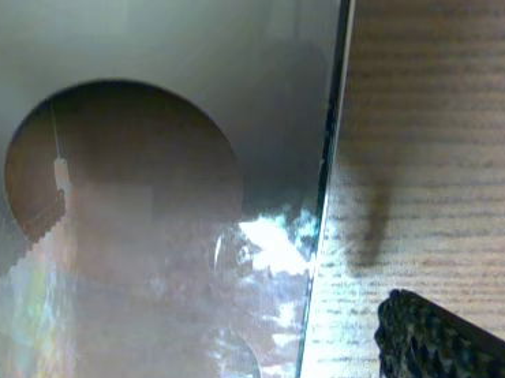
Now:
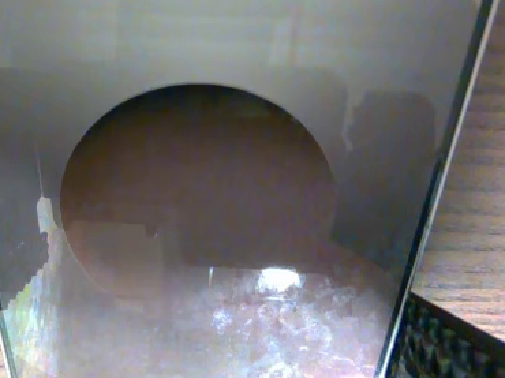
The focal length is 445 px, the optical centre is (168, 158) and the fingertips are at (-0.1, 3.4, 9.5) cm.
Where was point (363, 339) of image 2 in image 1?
[285, 299]
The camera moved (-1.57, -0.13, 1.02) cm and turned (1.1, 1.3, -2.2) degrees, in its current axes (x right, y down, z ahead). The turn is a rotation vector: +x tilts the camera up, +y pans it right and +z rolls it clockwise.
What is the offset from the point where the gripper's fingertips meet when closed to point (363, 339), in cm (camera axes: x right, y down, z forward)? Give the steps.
In image 1: (285, 299)
Lens distortion: small
Without the rotation = (285, 299) rotated by (-1.1, -1.3, 2.2) degrees = (269, 312)
Parallax in x = 269 - 363 = -94 px
Pixels from centre = 269 - 168 = 101 px
Depth = (focal length × move right - pixels from centre × move ahead) / parallax = (445 × (-1.57) - 101 × 1.02) / (-94) = (-698.65 - 103.02) / (-94) = -801.67 / (-94) = 8.5 cm
Right of the camera = (x - centre x) × depth / focal length = (363 - 168) × 8.5 / 445 = 3.7 cm
Down from the camera = (y - centre y) × depth / focal length = (339 - 158) × 8.5 / 445 = 3.5 cm
From the fingertips = (right, down, depth) - fingertips = (3.7, 3.5, 8.5) - (-0.1, 3.4, 9.5) = (3.8, 0.1, -1.0) cm
Is that point where the fingertips would close? maybe
